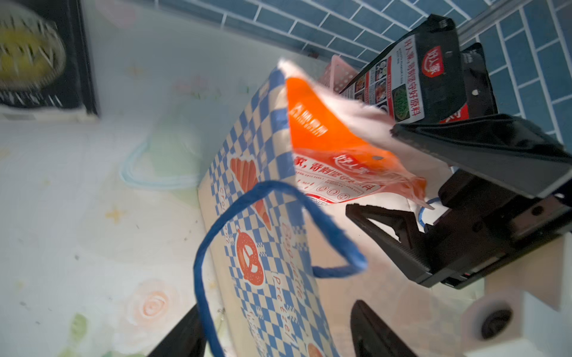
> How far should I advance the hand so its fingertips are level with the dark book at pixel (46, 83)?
roughly 8.6 in
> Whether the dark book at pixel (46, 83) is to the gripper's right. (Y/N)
N
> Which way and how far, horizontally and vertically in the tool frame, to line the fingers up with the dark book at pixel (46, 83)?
left by 11.5 in; up by 3.5 in
